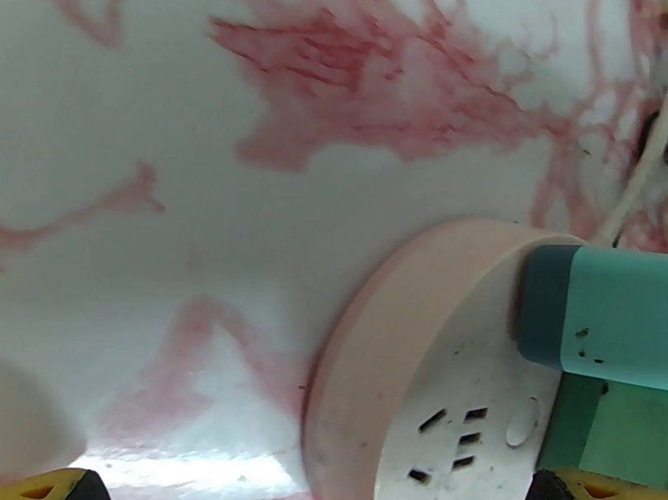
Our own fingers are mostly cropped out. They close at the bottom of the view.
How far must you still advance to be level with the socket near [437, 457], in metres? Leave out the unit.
0.016
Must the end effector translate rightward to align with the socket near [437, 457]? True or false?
true
